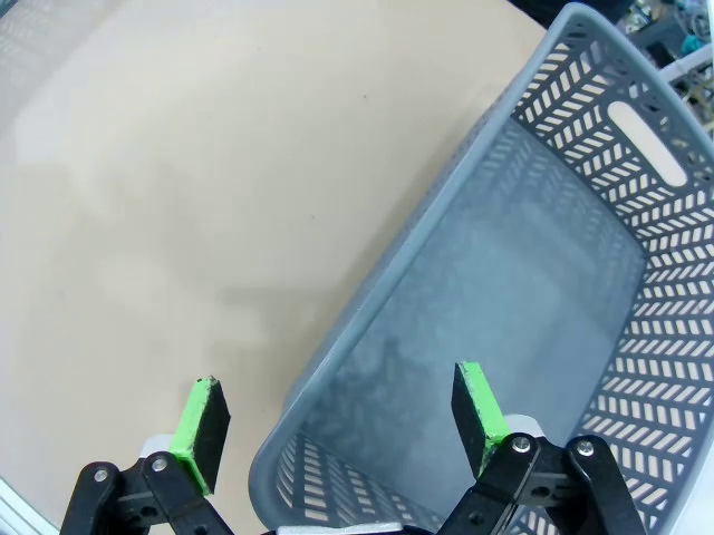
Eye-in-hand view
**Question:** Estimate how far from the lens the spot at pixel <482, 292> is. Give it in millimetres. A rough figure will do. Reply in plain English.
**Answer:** Roughly 268 millimetres.

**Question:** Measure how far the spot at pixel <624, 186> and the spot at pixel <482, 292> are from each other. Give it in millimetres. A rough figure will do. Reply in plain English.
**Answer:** The distance is about 152 millimetres.

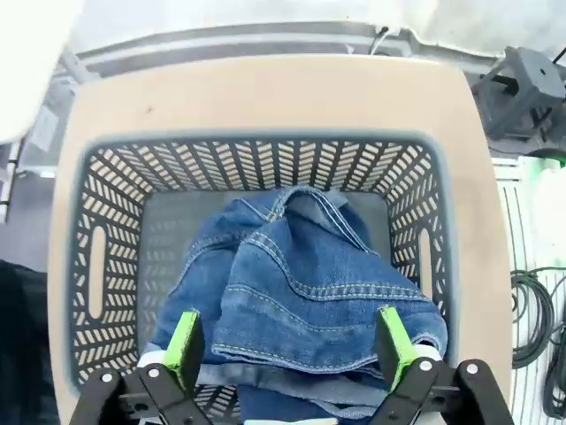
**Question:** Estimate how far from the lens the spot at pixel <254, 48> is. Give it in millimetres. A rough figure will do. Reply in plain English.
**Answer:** Roughly 1470 millimetres.

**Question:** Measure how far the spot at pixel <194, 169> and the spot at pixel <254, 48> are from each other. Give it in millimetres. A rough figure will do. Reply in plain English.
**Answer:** The distance is about 1416 millimetres.

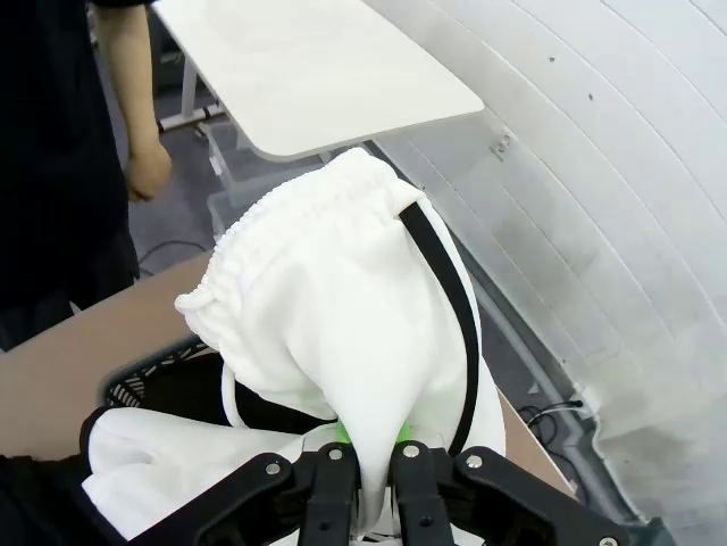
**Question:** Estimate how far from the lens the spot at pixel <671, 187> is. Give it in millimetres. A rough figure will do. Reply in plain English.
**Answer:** Roughly 974 millimetres.

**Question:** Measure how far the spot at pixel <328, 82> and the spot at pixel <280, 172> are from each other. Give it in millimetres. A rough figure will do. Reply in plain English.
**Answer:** The distance is about 865 millimetres.

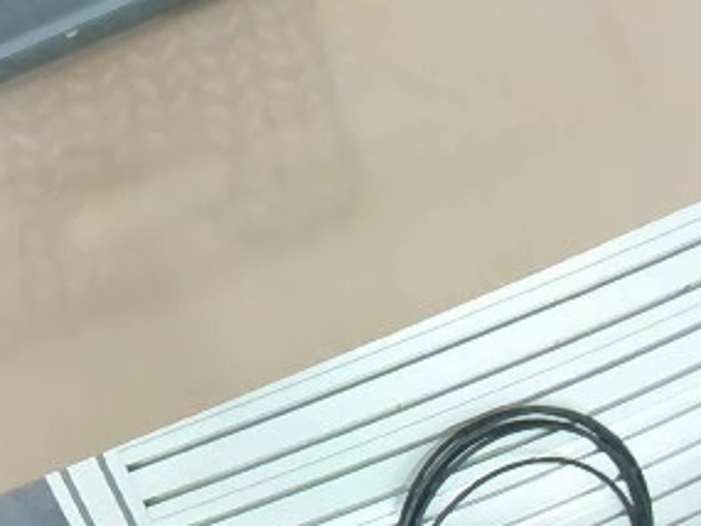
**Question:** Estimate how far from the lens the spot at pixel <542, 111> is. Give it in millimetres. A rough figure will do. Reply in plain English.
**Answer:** Roughly 450 millimetres.

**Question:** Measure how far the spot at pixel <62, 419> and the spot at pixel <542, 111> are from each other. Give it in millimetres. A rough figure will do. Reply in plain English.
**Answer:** The distance is about 298 millimetres.

